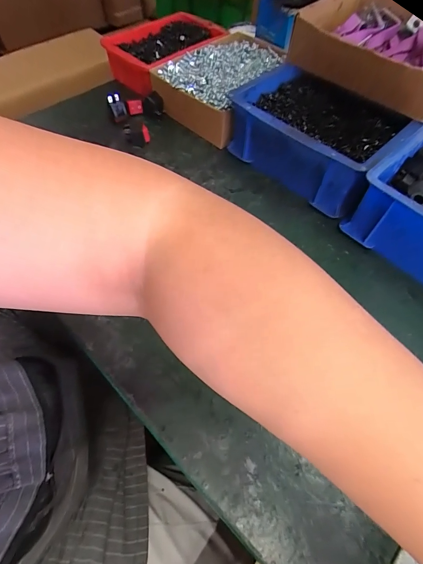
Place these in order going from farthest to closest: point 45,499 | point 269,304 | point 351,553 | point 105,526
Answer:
point 105,526, point 45,499, point 351,553, point 269,304

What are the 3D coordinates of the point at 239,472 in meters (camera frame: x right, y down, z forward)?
(0.023, 0.158, 0.251)

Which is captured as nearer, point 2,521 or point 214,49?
point 2,521

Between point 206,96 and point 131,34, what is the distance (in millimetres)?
260

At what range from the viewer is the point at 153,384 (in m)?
0.28

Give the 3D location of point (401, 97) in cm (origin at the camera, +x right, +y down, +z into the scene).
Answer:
(24.8, -24.0, 39.4)

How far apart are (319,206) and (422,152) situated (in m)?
0.15

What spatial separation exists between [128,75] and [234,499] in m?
0.61

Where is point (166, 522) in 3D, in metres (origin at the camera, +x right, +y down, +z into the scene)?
(-0.059, 0.311, 0.392)

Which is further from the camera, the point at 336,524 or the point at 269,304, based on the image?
the point at 336,524

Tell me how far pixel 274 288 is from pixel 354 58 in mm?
416

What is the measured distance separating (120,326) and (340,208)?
0.977 ft

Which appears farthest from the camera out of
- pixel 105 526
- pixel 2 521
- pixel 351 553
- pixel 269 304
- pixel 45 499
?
pixel 105 526

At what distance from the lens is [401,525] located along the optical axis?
11.4 cm

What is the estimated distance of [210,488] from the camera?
247mm

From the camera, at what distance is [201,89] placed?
445 millimetres

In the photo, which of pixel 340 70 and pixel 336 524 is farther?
pixel 340 70

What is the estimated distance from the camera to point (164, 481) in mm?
437

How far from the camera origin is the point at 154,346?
0.30m

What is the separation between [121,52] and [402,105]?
1.396 ft

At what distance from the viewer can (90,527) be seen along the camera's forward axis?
347 mm

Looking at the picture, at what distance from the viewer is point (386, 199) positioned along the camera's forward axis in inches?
12.33

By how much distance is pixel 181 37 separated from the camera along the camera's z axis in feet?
1.85
